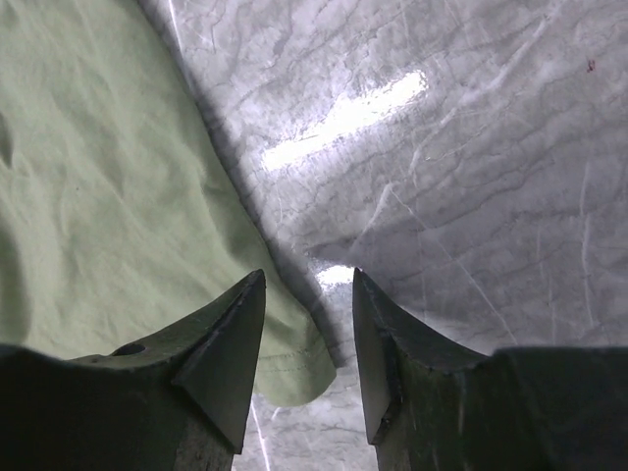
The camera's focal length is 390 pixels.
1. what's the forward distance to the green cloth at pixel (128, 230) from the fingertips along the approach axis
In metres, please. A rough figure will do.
The green cloth at pixel (128, 230) is 0.05 m ahead.
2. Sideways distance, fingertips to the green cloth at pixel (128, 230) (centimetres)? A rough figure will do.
About 10 cm to the left.
